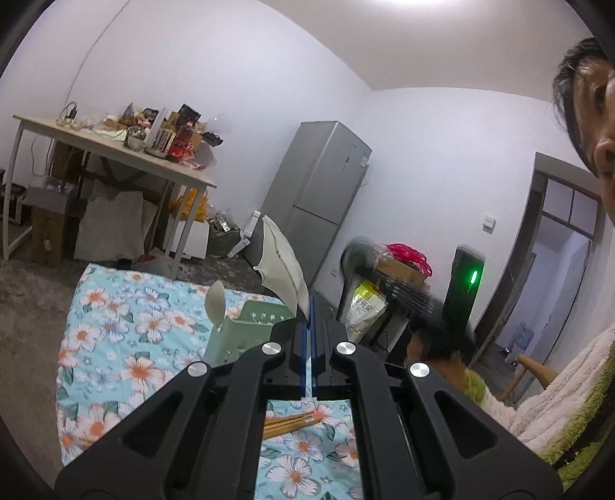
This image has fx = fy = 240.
**From the camera, how far is the spot at 392,157? A rough figure will do.**
2.2 meters.

**What's the z-distance of the spot at 459,179 from the camera? A rough figure will do.**
1.7 meters.

**Compute the depth of the spot at 361,119 in camera coordinates. A rough figure will do.**
2.7 meters.

**Judge whether the spot at 364,190 lies more than 2 meters away from the camera.**
Yes.

**Would you say the spot at 285,325 or the spot at 339,256 is farther from the camera?**
The spot at 339,256.

**Measure the spot at 339,256 to the spot at 392,157, straight line. A rough figure will do.**
1.2 meters.

**Tell me the distance from the viewpoint to the spot at 235,327. A rough figure will do.**
0.3 meters.

